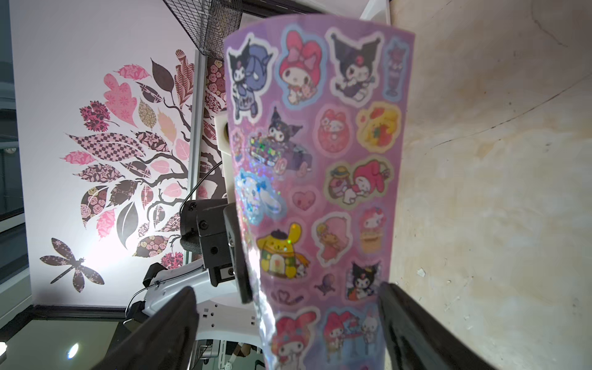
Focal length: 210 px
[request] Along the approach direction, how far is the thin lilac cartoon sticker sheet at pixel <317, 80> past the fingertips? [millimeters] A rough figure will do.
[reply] 11 mm
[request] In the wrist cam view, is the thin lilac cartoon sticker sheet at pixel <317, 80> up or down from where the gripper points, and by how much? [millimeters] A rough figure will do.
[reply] 84 mm up
